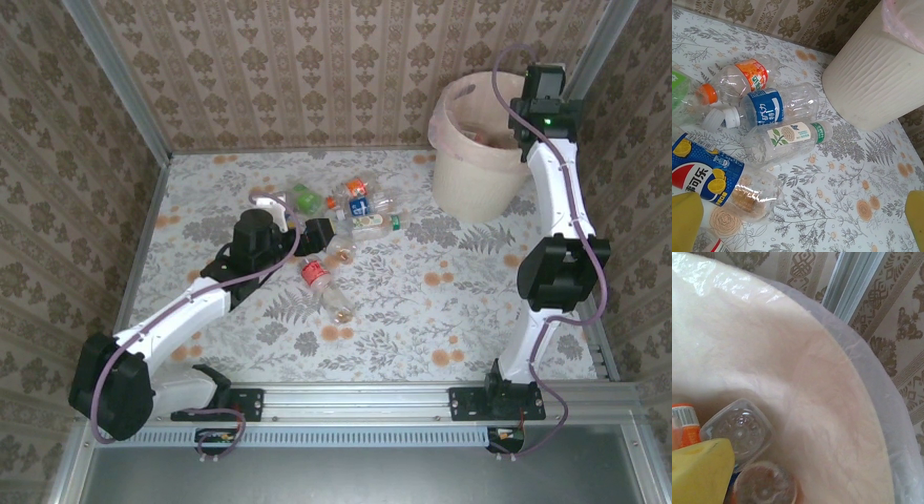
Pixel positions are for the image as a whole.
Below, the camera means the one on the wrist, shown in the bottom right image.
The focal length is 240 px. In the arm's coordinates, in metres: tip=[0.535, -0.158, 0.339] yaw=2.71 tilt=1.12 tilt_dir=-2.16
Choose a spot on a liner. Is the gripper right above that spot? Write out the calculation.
Liner: at (838, 370)
Where the gripper would land: (784, 499)
Gap right in the picture ~ 0.010 m
Gap up in the picture ~ 0.055 m
Picture right, in the arm's axes = (cos(yaw), sin(yaw)) = (cos(2.71), sin(2.71)) = (-0.908, 0.418)
Picture up, in the arm's axes = (-sin(yaw), cos(yaw)) = (-0.418, -0.908)
Move = gap right * picture right + gap up * picture up = 0.010 * (-0.908, 0.418) + 0.055 * (-0.418, -0.908) = (-0.032, -0.046) m
Goal = tip + move = (0.535, -0.158) + (-0.032, -0.046) = (0.503, -0.204) m
Length of the move = sqrt((-0.032)**2 + (-0.046)**2) = 0.056 m
Lined up (within 0.02 m)? 0.056 >= 0.02, so no
